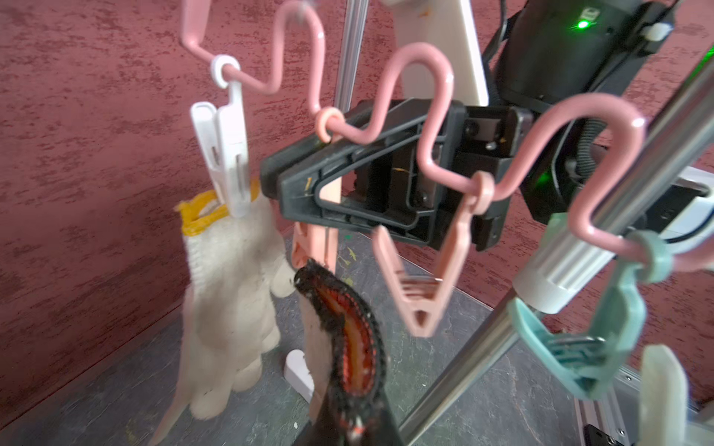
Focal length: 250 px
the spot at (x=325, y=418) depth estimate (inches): 2.6
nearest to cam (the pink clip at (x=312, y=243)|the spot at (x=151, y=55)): pink clip at (x=312, y=243)
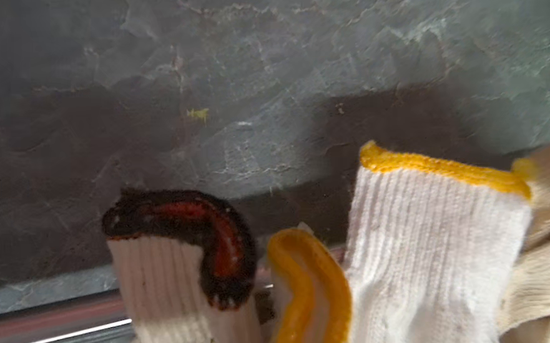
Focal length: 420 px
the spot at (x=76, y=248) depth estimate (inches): 7.1
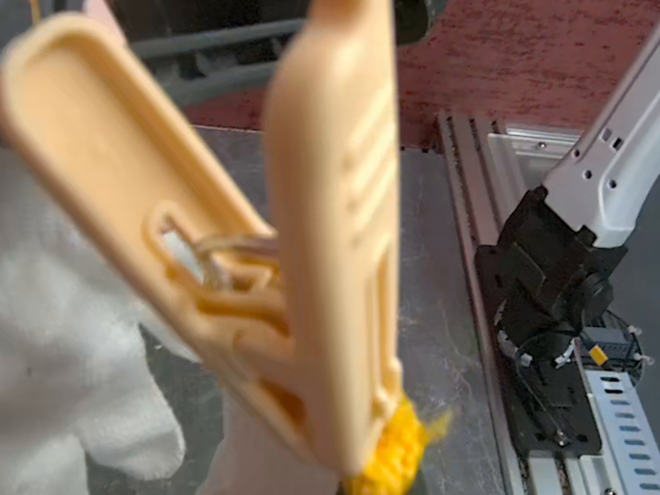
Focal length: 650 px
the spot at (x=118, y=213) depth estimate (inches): 2.8
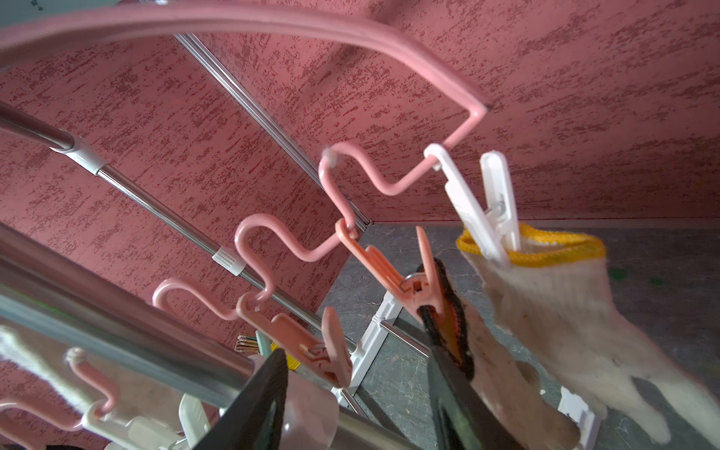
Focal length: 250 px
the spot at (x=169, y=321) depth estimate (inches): 3.7
